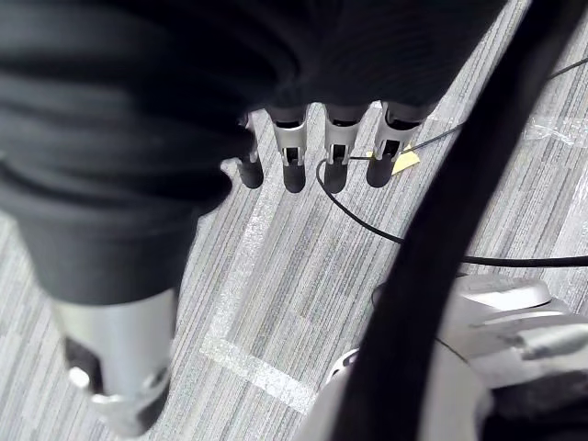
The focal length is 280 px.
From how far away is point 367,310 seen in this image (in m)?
0.648

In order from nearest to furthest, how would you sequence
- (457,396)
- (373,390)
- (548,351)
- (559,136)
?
(373,390), (457,396), (548,351), (559,136)

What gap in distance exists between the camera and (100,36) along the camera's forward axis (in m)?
0.040

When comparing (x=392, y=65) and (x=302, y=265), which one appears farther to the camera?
(x=302, y=265)

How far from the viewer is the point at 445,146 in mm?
645

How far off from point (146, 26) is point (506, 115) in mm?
74

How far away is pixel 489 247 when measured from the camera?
610 mm

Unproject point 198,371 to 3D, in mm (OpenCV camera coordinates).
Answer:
(-233, 373, 738)

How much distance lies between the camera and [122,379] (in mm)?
64

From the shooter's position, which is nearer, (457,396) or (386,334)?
(386,334)

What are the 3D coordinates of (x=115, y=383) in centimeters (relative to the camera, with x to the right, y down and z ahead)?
(-3.9, 3.5, 6.3)

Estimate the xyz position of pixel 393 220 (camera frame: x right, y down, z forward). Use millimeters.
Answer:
(250, -27, 649)

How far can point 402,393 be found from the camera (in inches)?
2.26

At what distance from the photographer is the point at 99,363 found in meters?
0.061

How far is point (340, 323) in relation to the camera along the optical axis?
0.661 metres

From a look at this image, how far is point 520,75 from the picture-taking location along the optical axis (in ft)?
0.208

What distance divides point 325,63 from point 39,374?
3.937 feet

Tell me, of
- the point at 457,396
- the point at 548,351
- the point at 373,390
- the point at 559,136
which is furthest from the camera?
the point at 559,136

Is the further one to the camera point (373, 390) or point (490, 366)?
point (490, 366)

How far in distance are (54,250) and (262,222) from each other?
2.189ft

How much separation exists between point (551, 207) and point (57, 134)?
2.662ft

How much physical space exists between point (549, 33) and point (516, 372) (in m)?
0.119
